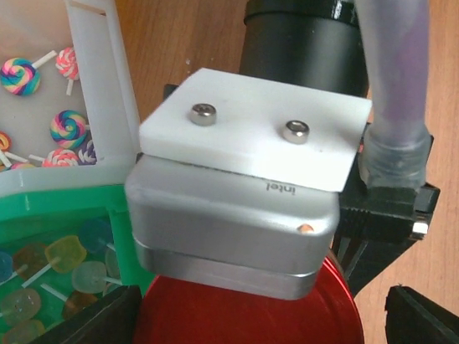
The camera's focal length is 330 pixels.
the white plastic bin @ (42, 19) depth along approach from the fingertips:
14.7 cm
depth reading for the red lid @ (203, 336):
8.5 cm
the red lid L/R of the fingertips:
left
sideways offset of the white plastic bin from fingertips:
13.5 cm to the left
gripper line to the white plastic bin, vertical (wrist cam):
8.2 cm up
